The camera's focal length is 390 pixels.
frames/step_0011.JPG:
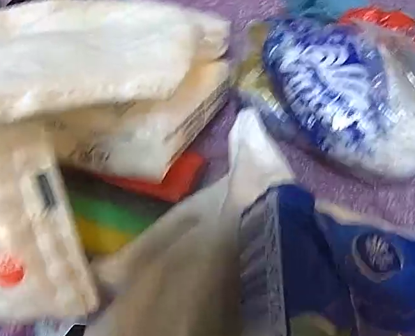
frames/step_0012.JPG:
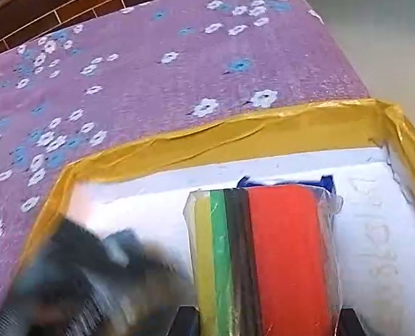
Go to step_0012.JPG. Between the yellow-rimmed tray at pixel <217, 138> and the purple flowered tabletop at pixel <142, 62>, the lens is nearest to the yellow-rimmed tray.
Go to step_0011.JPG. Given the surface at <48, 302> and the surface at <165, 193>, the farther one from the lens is the surface at <165, 193>.
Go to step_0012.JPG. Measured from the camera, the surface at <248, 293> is 5 inches away.
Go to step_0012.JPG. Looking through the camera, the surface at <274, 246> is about 5 inches away.
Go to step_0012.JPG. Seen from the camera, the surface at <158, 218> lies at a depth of 10 inches.
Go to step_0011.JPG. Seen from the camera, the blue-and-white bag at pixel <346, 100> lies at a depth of 5 inches.
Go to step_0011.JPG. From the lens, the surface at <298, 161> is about 6 inches away.
